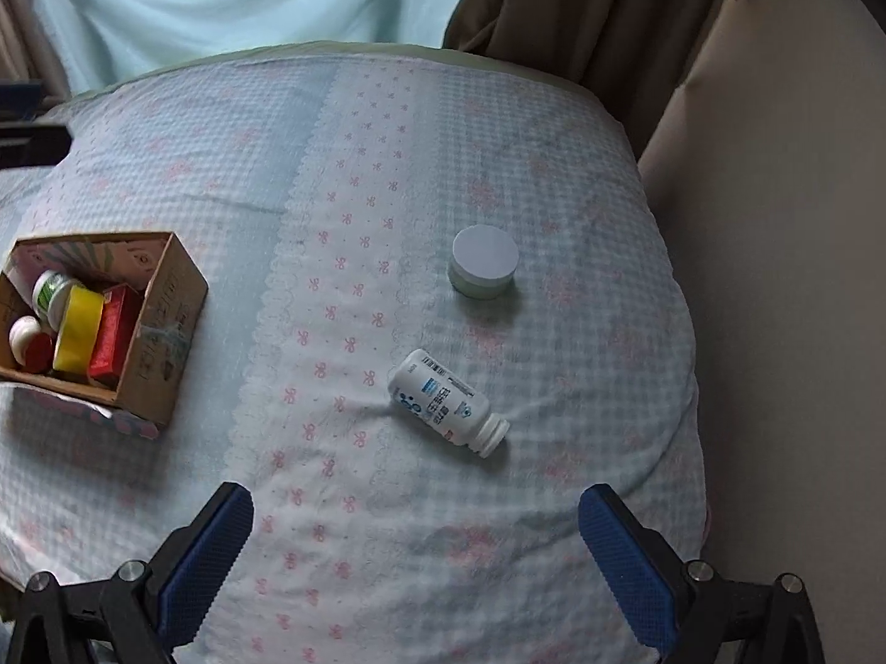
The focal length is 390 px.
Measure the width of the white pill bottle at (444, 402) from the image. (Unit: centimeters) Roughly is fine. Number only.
5
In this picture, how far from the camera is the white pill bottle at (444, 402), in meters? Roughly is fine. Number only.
0.32
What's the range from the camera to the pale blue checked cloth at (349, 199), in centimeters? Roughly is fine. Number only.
42
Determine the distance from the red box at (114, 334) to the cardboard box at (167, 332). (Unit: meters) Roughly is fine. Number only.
0.08
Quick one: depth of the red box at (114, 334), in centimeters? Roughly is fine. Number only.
31
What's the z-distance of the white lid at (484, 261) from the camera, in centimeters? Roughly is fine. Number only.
36
